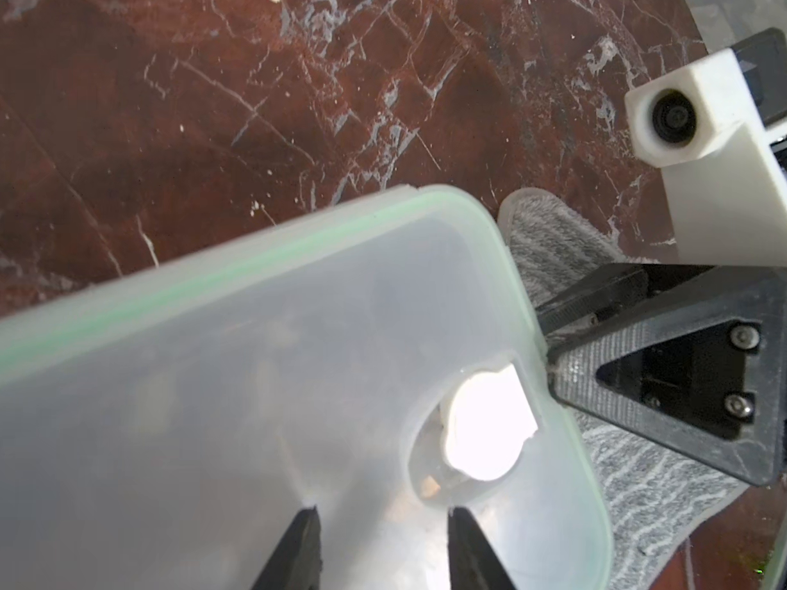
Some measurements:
sideways offset of the grey cloth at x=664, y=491 from fingertips: right by 179 mm
